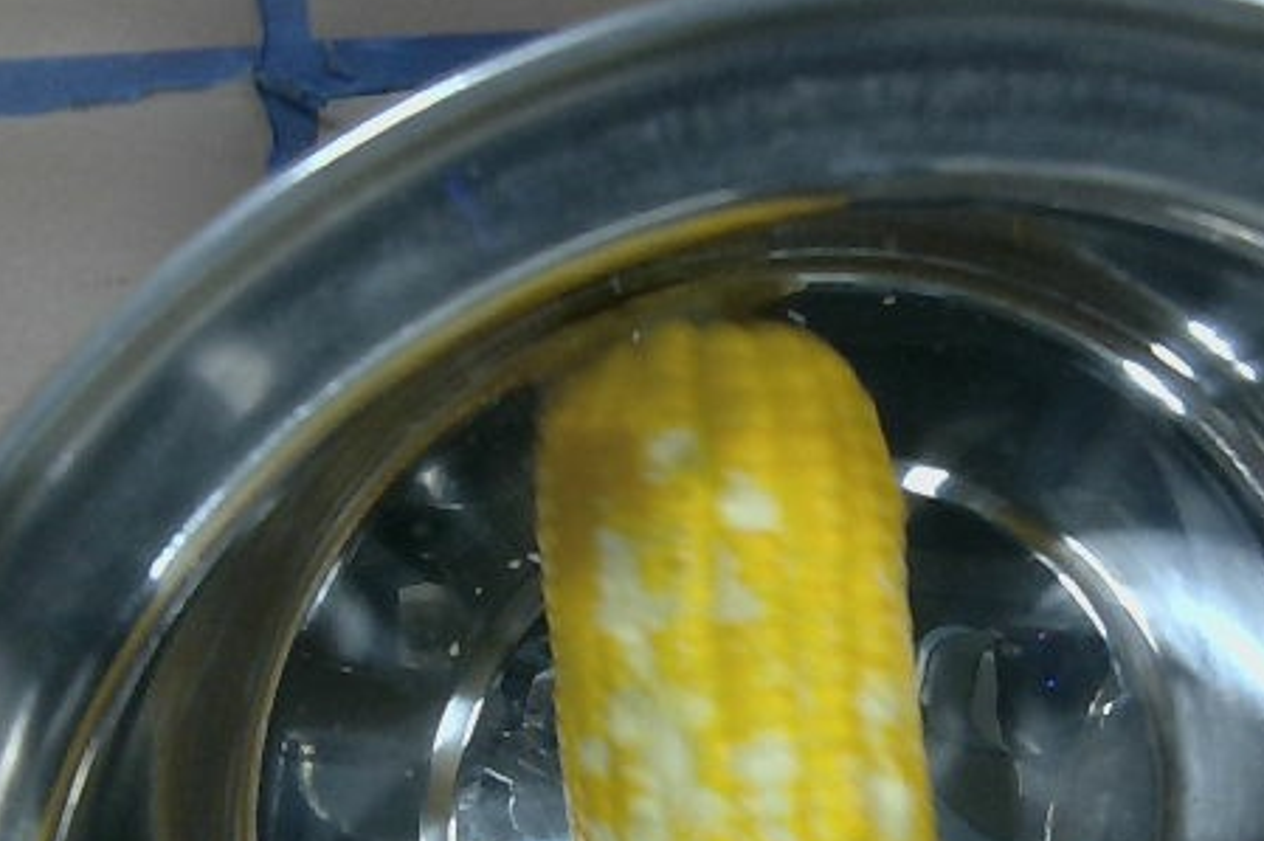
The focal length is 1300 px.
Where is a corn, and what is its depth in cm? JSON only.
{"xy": [719, 513], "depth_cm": 16.5}
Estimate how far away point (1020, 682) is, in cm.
23.8
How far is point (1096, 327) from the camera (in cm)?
19.6
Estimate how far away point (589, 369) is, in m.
0.171
